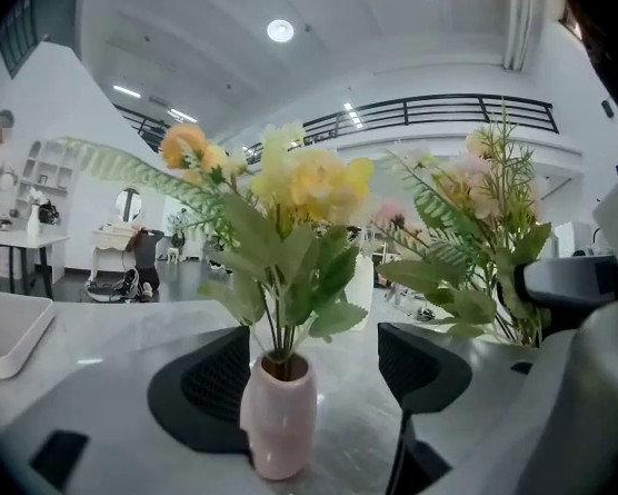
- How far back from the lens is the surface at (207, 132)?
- 5.716 m.
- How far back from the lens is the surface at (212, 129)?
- 5.564 m.
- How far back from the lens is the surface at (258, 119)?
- 5.137 m.
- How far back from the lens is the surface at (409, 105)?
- 2.046 m.
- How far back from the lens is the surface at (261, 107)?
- 4.633 m.
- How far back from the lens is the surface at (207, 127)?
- 5.411 m.
